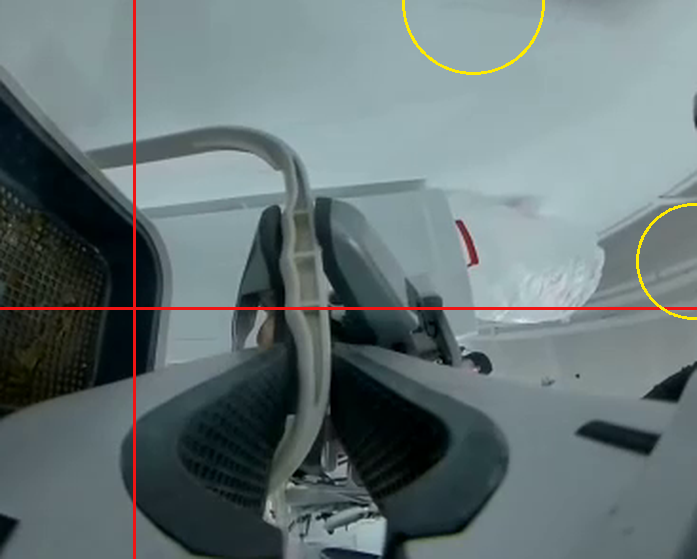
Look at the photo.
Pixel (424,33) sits 22.5 cm from the camera.
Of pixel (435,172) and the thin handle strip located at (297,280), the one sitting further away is pixel (435,172).
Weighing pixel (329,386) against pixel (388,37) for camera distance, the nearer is pixel (329,386).
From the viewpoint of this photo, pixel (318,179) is 47.4 cm away.
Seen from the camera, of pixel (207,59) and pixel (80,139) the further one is pixel (80,139).
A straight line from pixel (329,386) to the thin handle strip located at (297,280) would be 4.3 cm long.
